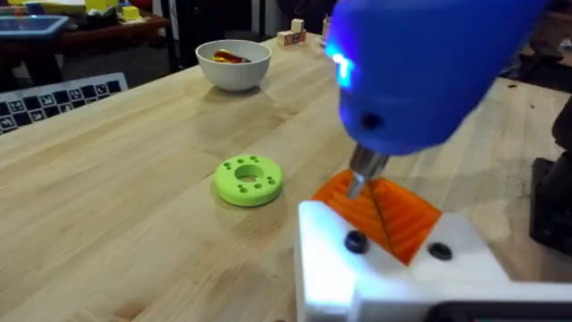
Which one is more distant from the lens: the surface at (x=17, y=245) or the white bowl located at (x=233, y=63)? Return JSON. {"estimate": "white bowl located at (x=233, y=63)"}
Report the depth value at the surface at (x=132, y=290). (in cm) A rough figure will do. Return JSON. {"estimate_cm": 31}
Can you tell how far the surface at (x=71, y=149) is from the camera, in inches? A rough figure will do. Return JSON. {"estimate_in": 19}
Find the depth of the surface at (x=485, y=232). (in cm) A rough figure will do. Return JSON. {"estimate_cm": 39}
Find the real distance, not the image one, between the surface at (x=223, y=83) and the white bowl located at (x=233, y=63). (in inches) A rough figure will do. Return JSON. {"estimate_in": 2}
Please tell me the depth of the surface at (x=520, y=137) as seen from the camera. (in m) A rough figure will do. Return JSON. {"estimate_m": 0.59}
